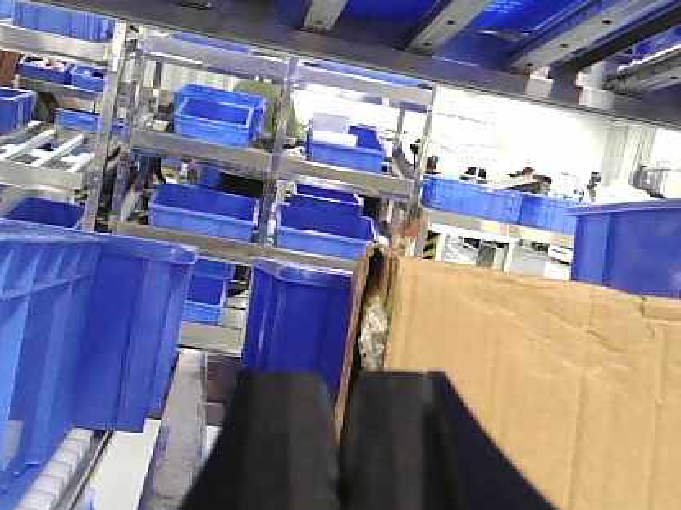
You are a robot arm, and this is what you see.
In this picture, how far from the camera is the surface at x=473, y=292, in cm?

Approx. 43.4 cm

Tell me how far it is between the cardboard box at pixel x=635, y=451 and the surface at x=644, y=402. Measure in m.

Approx. 0.026 m

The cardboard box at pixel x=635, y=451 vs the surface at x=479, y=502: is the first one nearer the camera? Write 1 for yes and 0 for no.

0

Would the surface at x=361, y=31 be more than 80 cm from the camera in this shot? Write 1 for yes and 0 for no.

1

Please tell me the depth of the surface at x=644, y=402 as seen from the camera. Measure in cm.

Approx. 43.2 cm

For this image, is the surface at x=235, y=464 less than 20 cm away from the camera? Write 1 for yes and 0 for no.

1

